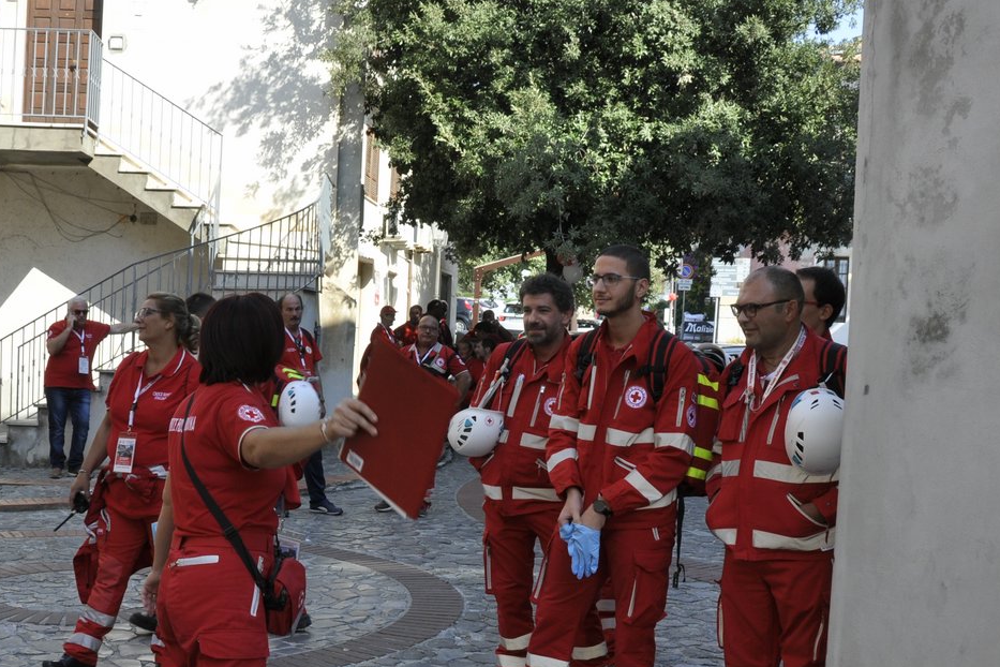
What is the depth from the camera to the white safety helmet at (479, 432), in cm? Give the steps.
Edge pixels: (447, 433), (503, 433)
Real size across the view ≈ 25.0 cm
Apparent size = 503 - 447 = 56 px
Focal length ≈ 1340 px
Distance from the camera = focal length · real size / apparent size = 1340 · 25.0 / 56 = 598.2 cm
